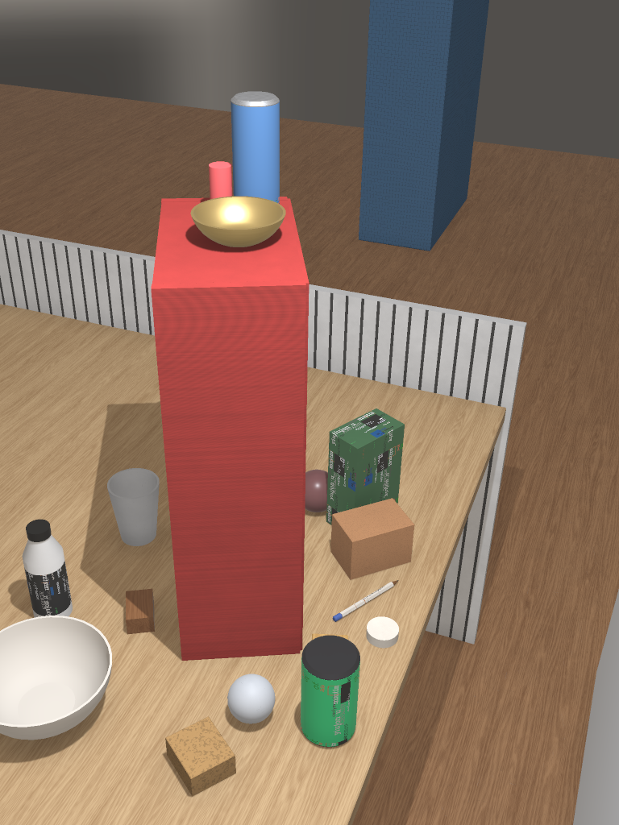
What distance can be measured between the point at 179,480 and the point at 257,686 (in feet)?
0.866

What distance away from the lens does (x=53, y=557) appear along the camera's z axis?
1.180 meters

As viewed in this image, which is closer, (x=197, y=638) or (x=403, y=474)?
(x=197, y=638)

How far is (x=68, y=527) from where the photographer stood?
4.586ft

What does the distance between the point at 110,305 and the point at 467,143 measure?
271.9 cm

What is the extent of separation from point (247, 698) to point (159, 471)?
0.541m

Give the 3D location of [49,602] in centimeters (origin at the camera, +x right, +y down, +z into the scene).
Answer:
(-34.1, 24.9, 120.8)

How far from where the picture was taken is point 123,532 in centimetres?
135.2

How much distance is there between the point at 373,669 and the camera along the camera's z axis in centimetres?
117.2

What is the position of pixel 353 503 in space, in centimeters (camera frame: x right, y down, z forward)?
(6.4, 13.4, 134.7)

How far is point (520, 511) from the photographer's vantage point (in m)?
2.438

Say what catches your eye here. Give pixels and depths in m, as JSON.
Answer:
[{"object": "can", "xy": [255, 145], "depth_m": 1.007}, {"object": "bowl", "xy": [51, 675], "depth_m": 1.147}]

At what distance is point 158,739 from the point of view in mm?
1078

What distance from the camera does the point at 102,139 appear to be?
521.0cm

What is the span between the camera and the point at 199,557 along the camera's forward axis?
108.9 centimetres

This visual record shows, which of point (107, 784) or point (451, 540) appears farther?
point (451, 540)

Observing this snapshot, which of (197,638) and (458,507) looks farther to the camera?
(458,507)

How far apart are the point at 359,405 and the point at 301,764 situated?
2.560 ft
